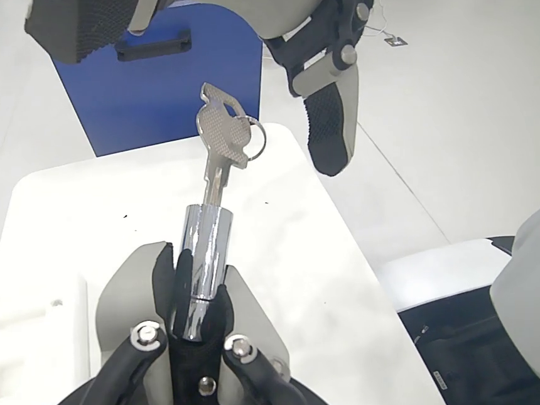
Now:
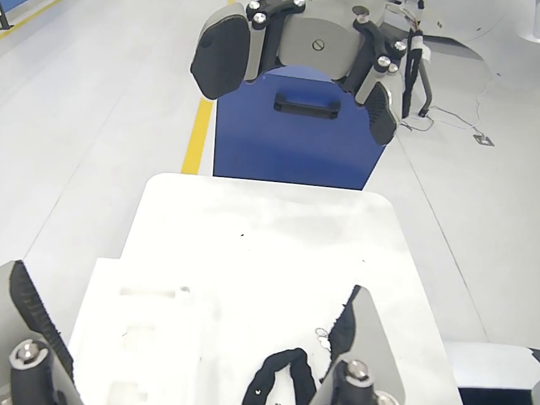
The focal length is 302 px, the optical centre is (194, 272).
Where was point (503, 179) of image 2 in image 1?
[425, 75]
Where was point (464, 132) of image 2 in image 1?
[374, 38]
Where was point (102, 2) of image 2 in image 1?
out of view
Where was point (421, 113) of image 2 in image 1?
hidden
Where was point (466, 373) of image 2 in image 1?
[423, 287]
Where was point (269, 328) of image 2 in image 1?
hidden
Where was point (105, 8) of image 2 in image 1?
out of view
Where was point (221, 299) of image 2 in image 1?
hidden
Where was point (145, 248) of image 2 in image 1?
[16, 266]
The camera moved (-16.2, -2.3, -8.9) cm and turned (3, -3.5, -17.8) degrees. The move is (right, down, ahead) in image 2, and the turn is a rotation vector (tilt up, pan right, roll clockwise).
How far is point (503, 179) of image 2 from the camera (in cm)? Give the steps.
Same point in image 1: (425, 75)
Lens distortion: too large to triangulate
Estimated depth: about 178.8 cm
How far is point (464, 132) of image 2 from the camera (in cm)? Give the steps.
Same point in image 1: (374, 38)
Lens distortion: too large to triangulate
Estimated depth: about 209.8 cm
